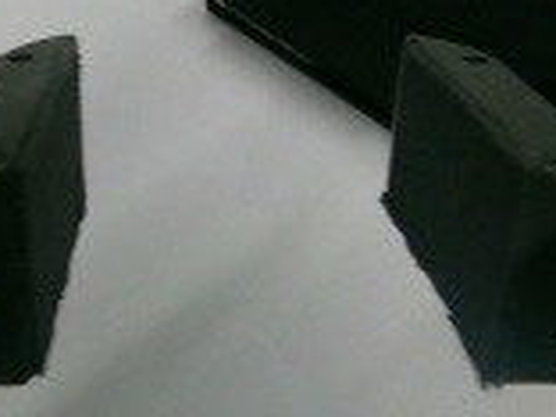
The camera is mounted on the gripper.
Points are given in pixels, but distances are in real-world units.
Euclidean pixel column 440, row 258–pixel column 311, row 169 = 64 millimetres
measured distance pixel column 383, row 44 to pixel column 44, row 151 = 105 millimetres
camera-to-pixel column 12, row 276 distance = 78 millimetres
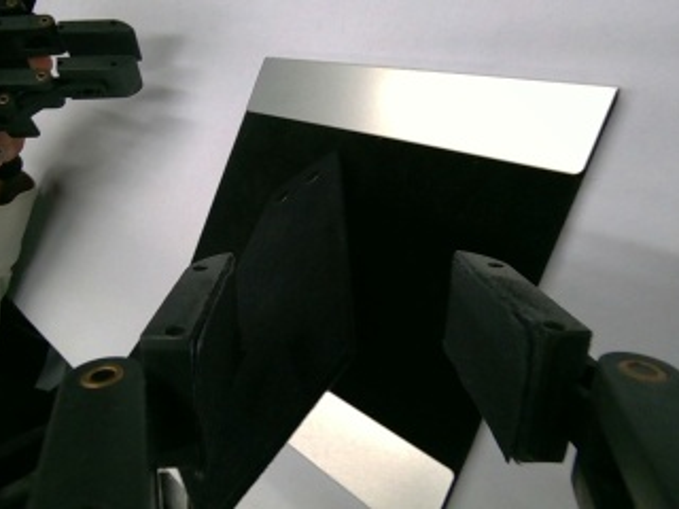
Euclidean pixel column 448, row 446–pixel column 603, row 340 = 58 millimetres
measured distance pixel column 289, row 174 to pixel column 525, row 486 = 149 millimetres
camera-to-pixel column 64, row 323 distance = 292 millimetres
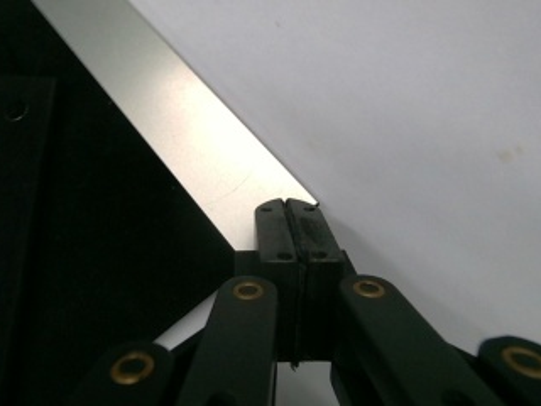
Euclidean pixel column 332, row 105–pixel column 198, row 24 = 62 millimetres
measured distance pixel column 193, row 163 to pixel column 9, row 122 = 56 millimetres
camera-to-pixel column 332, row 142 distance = 124 millimetres
